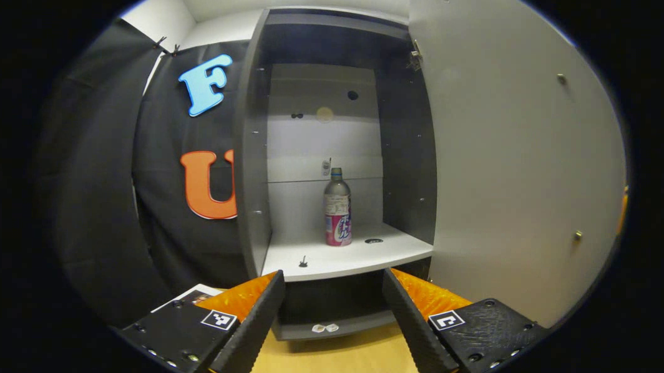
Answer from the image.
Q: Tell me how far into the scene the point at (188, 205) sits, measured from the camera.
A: 633mm
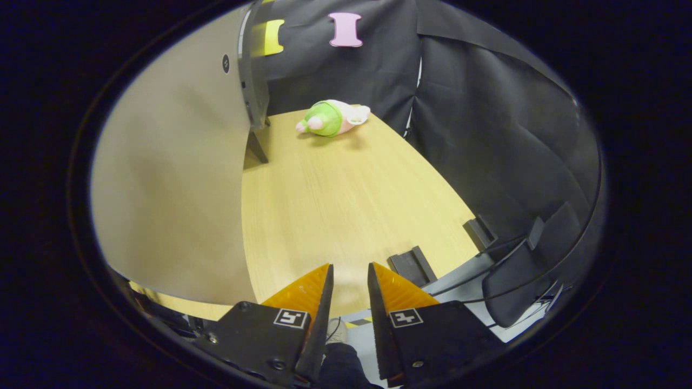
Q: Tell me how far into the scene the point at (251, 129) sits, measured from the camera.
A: 277mm
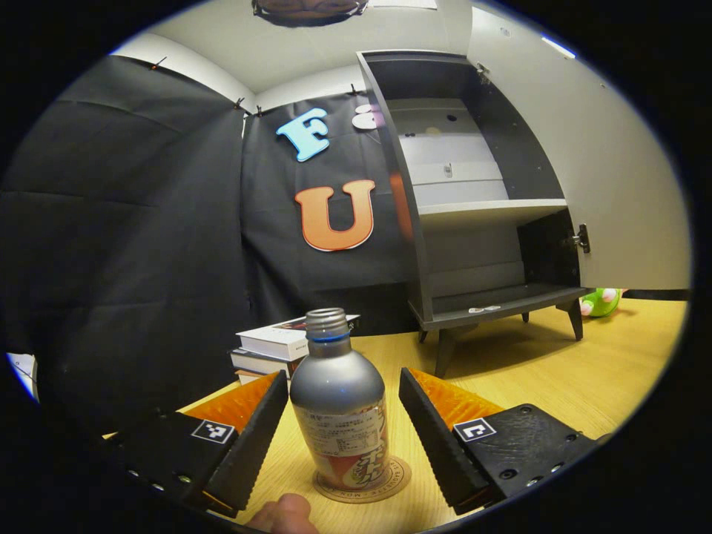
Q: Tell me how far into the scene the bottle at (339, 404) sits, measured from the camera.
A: 107mm
